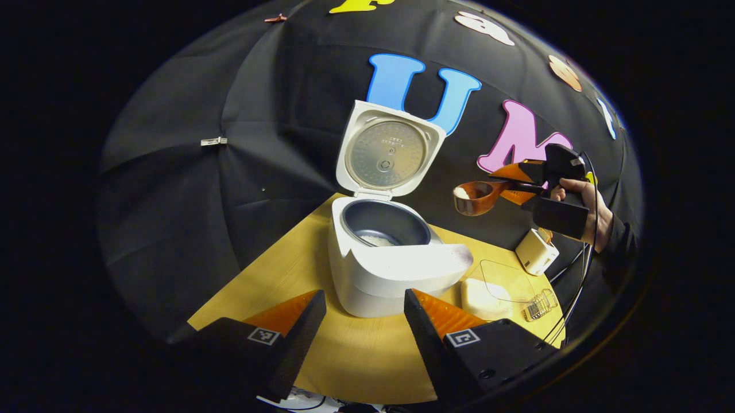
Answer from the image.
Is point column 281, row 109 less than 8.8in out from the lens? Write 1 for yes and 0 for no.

0

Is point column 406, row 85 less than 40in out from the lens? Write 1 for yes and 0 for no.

1

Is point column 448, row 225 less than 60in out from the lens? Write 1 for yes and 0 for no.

1

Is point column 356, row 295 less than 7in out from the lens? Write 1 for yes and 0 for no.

0

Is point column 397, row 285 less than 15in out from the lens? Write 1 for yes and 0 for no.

1

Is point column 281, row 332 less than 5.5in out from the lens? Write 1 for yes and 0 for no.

1

